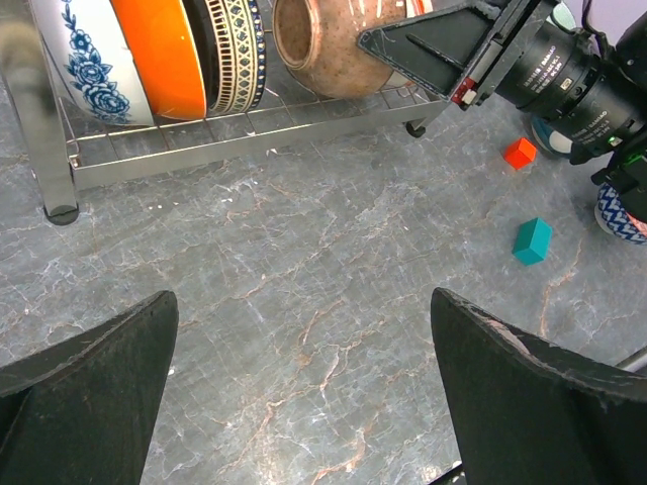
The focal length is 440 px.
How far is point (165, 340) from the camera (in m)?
0.134
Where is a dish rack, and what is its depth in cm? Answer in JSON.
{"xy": [88, 154], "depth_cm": 34.9}
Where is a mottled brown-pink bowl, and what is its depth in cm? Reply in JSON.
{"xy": [320, 25], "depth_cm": 32.8}
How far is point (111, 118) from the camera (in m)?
0.284
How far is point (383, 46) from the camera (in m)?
0.316
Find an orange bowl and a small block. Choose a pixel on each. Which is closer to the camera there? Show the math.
Orange bowl: pixel (154, 19), depth ≈ 25.3 cm
Small block: pixel (535, 231), depth ≈ 50.2 cm
Comparison: 25.3 < 50.2
Closer to the camera: orange bowl
